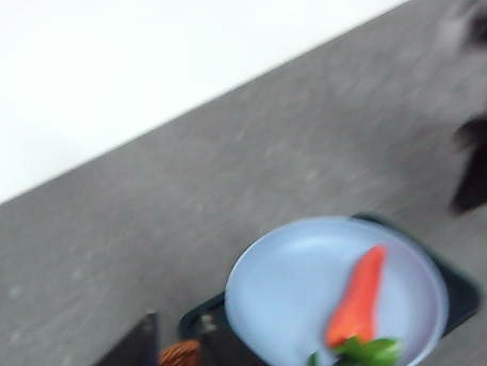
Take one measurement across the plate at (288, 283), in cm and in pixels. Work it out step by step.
Real size ≈ 20.7 cm
Opposite edges: (226, 302), (447, 302)
Size in the image = 447 - 226 = 221 px
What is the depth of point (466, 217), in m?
0.55
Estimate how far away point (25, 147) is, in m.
0.75
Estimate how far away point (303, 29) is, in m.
0.90
